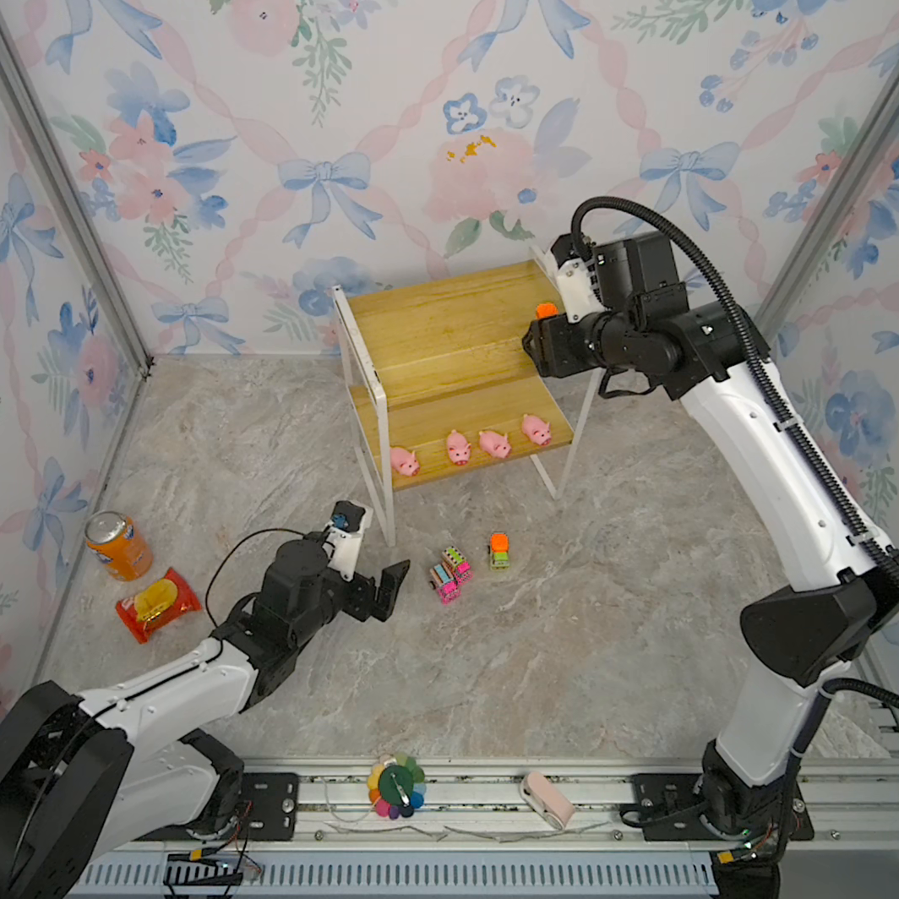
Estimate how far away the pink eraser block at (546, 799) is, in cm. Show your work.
Edge pixels: (523, 775), (570, 823)
Real size ≈ 7.4 cm
Size in pixels = √((570 - 523)² + (823 - 775)²) = 67 px
Focal length ≈ 630 px
Distance = focal length × real size / size in pixels = 630 × 7.4 / 67 = 69.6 cm
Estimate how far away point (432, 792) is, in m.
0.769
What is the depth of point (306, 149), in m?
0.944
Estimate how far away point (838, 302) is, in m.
1.004
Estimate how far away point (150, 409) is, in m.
1.154
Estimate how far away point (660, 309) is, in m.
0.563
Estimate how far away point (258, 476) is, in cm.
106.1
